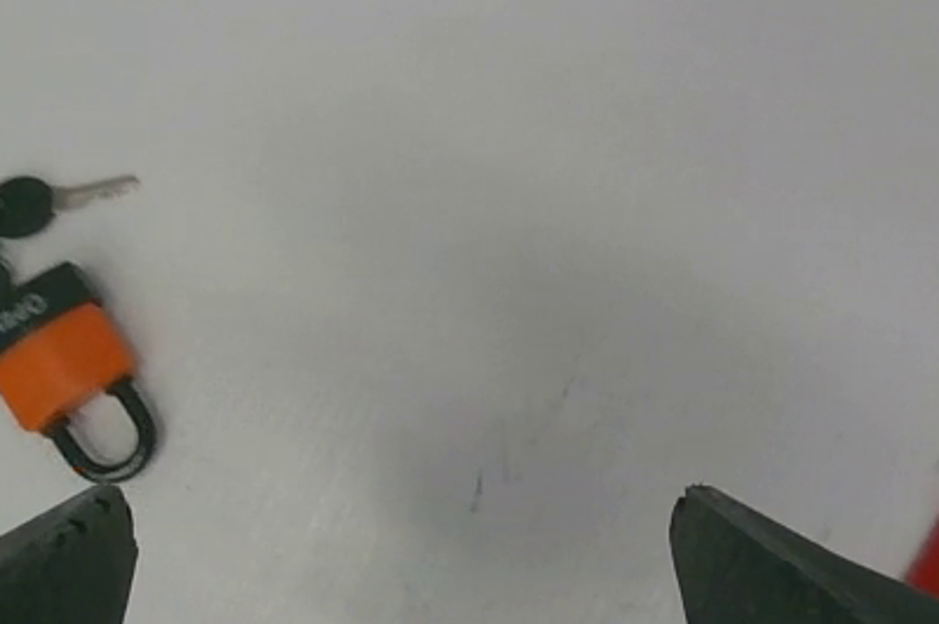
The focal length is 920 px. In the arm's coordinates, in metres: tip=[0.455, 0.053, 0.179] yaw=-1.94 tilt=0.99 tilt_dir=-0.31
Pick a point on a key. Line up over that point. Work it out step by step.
Key: pixel (22, 202)
Going straight down, the gripper lands at: (450, 502)
Gap right in the image ≈ -0.150 m
Gap up in the image ≈ 0.104 m
Image right, in the arm's axes = (cos(yaw), sin(yaw)) = (cos(-1.94), sin(-1.94)) = (-0.361, -0.933)
Image up, in the arm's axes = (-sin(yaw), cos(yaw)) = (0.933, -0.361)
Move = gap right × image right + gap up × image up = -0.150 × (-0.361, -0.933) + 0.104 × (0.933, -0.361) = (0.151, 0.102) m
Target = tip + move = (0.455, 0.053) + (0.151, 0.102) = (0.606, 0.155) m
Length of the move = √(0.151² + 0.102²) = 0.182 m
Already lined up (within 0.02 m)? 0.182 ≥ 0.02, so no
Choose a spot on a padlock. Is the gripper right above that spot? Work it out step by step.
Padlock: pixel (48, 346)
Going straight down, the gripper lands at: (450, 502)
Gap right in the image ≈ -0.130 m
Gap up in the image ≈ 0.050 m
Image right, in the arm's axes = (cos(yaw), sin(yaw)) = (cos(-1.94), sin(-1.94)) = (-0.361, -0.933)
Image up, in the arm's axes = (-sin(yaw), cos(yaw)) = (0.933, -0.361)
Move = gap right × image right + gap up × image up = -0.130 × (-0.361, -0.933) + 0.050 × (0.933, -0.361) = (0.094, 0.103) m
Target = tip + move = (0.455, 0.053) + (0.094, 0.103) = (0.549, 0.156) m
Length of the move = √(0.094² + 0.103²) = 0.139 m
Lined up (within 0.02 m)? 0.139 ≥ 0.02, so no
